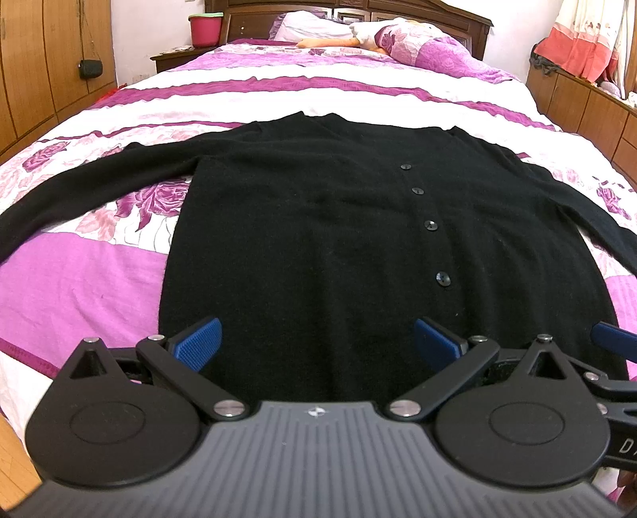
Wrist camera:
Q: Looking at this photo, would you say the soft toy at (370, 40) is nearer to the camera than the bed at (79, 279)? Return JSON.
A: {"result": false}
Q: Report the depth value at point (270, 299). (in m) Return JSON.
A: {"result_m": 0.191}
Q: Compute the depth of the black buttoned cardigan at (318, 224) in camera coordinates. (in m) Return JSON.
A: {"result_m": 0.240}
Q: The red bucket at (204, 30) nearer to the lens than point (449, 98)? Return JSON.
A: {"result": false}
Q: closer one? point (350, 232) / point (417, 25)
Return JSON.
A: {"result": "point (350, 232)"}
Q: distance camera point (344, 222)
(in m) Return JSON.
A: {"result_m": 0.242}
